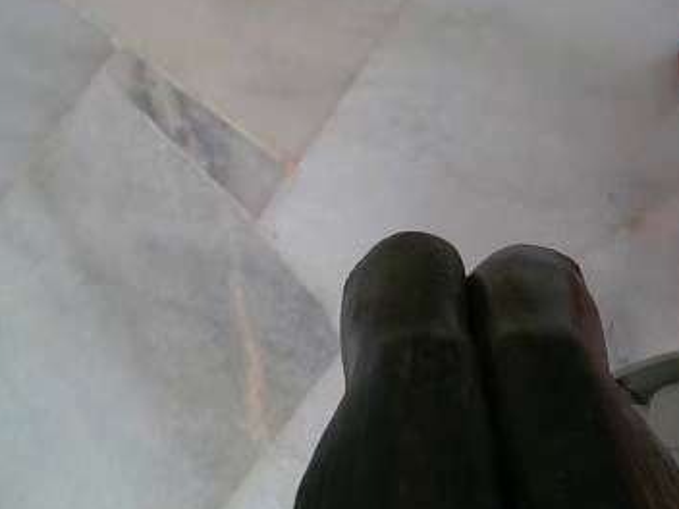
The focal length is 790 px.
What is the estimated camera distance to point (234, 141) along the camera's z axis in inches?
27.40

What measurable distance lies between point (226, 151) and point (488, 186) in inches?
9.03

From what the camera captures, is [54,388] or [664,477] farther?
[54,388]

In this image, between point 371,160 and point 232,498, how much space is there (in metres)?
0.31

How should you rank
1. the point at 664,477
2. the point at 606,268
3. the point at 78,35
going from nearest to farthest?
the point at 664,477, the point at 606,268, the point at 78,35

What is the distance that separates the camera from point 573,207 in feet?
2.11

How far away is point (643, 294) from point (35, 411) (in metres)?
0.53

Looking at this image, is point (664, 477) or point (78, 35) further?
point (78, 35)

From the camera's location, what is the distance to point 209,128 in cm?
70.0

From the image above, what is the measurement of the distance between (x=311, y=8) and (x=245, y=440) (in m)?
0.38

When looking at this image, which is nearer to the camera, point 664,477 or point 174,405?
point 664,477

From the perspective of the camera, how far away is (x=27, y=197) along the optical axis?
724 mm

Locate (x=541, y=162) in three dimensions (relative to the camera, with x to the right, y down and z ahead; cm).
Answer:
(17.0, -7.8, 65.1)

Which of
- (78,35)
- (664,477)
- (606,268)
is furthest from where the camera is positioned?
(78,35)

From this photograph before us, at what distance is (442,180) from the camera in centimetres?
66.4

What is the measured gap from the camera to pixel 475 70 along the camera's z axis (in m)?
0.67

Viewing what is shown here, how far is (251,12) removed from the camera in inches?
27.64

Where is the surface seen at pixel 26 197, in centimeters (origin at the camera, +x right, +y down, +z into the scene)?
(-27.7, -5.1, 72.4)

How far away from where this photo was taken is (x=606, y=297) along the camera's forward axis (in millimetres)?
634

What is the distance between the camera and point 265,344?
67.7 cm

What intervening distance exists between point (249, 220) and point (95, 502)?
0.27 meters

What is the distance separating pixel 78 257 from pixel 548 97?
0.43 m

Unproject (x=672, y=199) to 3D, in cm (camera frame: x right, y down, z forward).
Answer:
(27.6, -4.6, 63.1)
